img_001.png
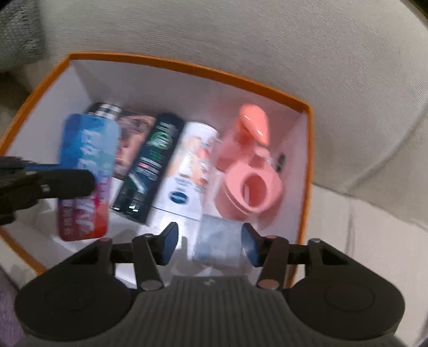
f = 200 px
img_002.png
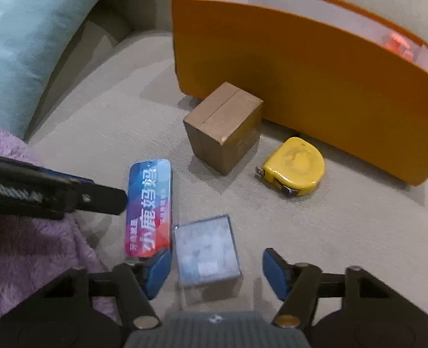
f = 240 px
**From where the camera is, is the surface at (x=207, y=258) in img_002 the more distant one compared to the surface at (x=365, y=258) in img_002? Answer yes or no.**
no

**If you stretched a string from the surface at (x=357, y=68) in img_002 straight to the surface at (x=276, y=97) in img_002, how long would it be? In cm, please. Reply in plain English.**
Looks like 8.3cm.

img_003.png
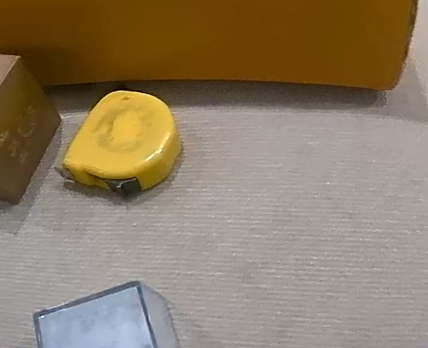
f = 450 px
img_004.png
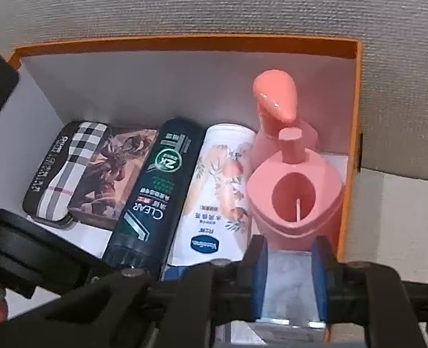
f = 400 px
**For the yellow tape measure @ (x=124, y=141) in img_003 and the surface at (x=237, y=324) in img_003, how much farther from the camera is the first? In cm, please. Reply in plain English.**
About 2.9cm further away.

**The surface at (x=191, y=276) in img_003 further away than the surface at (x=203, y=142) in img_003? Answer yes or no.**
no

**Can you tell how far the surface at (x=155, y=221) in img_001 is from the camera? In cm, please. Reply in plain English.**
Around 21.5cm.

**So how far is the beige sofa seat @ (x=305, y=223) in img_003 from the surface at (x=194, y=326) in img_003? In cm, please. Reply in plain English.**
Roughly 6.8cm.

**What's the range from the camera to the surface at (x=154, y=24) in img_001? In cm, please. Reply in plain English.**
15.3cm or so.

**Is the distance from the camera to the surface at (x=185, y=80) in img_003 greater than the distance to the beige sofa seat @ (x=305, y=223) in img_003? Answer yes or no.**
yes

